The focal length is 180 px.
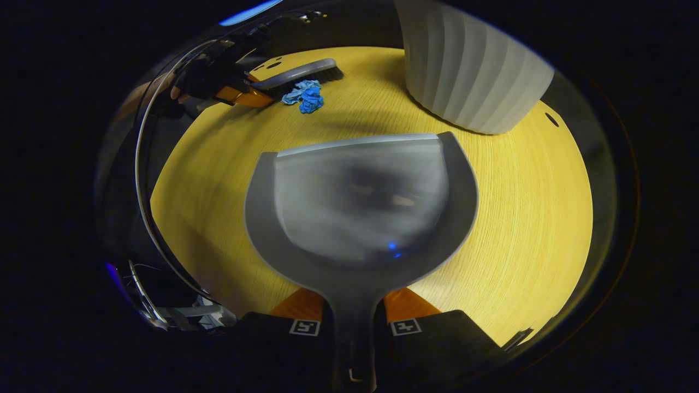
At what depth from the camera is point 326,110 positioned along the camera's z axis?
0.737 feet

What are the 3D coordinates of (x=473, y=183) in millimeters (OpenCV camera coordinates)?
(95, -16, 111)

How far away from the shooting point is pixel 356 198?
16.2cm

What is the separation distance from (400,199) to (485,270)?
0.138 meters

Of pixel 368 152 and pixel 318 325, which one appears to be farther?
pixel 368 152

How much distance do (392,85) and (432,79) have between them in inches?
4.40

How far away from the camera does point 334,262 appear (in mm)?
144

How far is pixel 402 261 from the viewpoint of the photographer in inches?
5.08

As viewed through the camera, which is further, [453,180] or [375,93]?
[375,93]

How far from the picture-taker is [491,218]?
0.148 m

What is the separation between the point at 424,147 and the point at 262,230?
0.179m

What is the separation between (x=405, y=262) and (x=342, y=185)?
0.098 meters

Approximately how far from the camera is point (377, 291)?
0.333 ft

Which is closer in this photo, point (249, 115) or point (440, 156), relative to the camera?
point (440, 156)

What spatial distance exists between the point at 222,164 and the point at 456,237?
325mm

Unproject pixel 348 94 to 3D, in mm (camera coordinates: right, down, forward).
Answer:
(-3, -194, 231)

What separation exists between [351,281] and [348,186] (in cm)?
9.7

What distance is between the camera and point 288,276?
0.353 ft

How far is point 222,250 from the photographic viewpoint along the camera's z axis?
0.185 m

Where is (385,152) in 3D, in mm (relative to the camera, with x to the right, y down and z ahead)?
(35, -55, 166)

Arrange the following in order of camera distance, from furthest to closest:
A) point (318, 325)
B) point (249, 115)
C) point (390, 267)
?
point (249, 115), point (390, 267), point (318, 325)

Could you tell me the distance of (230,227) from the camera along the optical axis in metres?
0.191

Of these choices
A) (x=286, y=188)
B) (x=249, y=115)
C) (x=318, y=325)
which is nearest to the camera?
(x=318, y=325)
